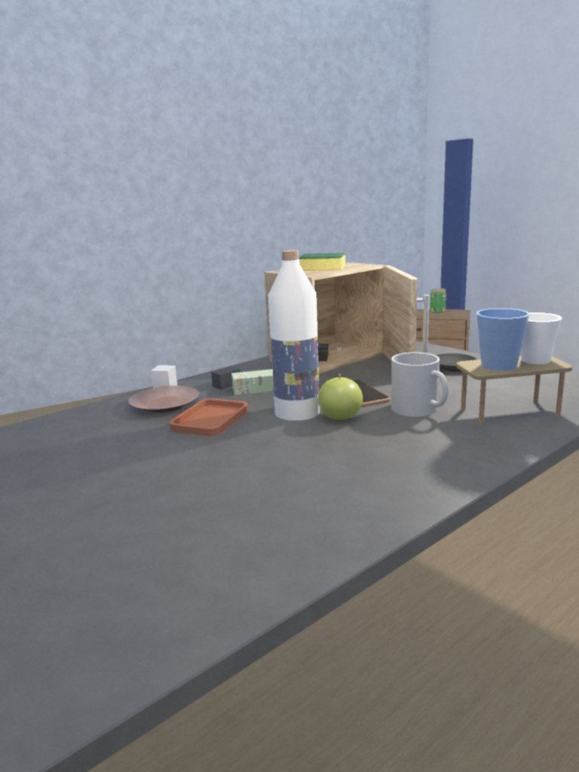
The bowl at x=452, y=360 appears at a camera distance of 140.5 cm.
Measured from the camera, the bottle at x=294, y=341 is 106.3 cm away.
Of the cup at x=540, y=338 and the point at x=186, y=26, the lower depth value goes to the cup at x=540, y=338.
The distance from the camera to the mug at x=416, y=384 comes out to 108.2 cm.
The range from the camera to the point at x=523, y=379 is 127.6 cm.
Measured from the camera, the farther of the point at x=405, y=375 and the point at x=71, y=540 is the point at x=405, y=375.
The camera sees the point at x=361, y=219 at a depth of 438.7 cm.
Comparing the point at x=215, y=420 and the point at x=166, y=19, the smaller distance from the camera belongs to the point at x=215, y=420.
